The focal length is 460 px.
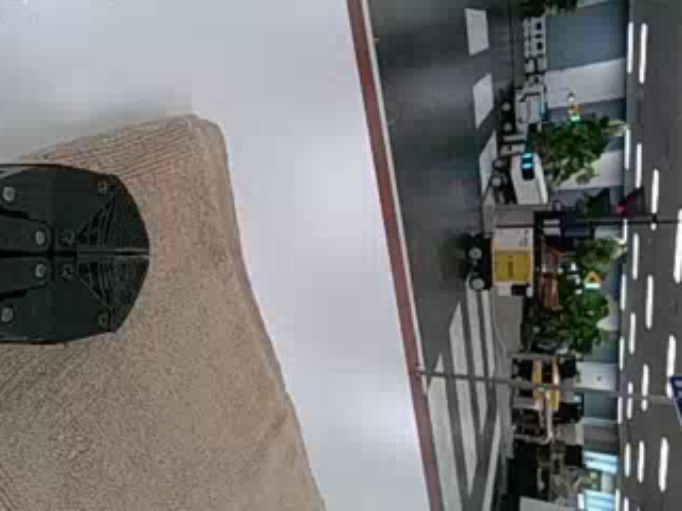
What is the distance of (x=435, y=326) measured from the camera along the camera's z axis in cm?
402.5

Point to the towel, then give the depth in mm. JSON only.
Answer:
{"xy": [171, 384], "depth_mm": 241}

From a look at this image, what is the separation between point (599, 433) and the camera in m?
7.888

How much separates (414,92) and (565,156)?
529.1 cm

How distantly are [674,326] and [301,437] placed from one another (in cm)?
816.9

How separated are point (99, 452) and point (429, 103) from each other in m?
4.234

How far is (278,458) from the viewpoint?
1.057ft

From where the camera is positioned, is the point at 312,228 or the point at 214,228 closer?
the point at 214,228

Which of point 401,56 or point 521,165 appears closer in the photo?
point 401,56

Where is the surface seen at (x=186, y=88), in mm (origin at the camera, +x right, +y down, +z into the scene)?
(-89, -96, 258)

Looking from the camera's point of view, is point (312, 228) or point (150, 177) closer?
point (150, 177)

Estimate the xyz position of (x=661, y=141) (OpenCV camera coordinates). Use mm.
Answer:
(4749, -1700, 7215)

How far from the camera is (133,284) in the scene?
0.179 metres

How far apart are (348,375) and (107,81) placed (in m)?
0.328

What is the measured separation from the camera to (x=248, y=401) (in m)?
0.294

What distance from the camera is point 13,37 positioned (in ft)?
0.575

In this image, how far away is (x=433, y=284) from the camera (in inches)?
159.19

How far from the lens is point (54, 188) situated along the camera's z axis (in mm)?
141
